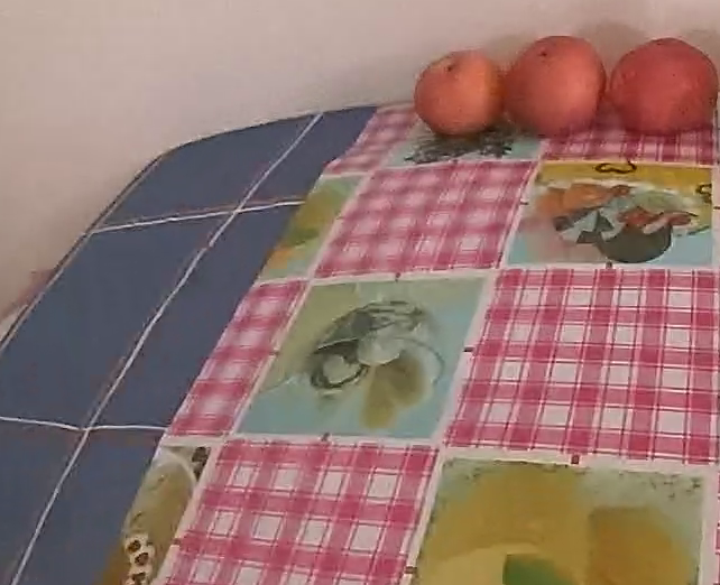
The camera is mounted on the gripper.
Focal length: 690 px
Taking depth into account, the spot at pixel (x=660, y=398) and the spot at pixel (x=194, y=166) are 53.5 centimeters apart.
Taking depth into account, the spot at pixel (x=366, y=353) and the spot at pixel (x=348, y=310) are 4.1 centimeters apart.
Taking depth into account, the spot at pixel (x=596, y=504) and the spot at pixel (x=243, y=28) are 57.3 centimeters apart.
Comparing how far the spot at pixel (x=348, y=310) and the spot at pixel (x=660, y=398) are from the camera, the farther is the spot at pixel (x=348, y=310).
Relative to the camera, the spot at pixel (x=243, y=28) sits at a depth of 64.9 centimeters.
The camera sees the spot at pixel (x=634, y=412) at a depth of 28.3 centimeters.
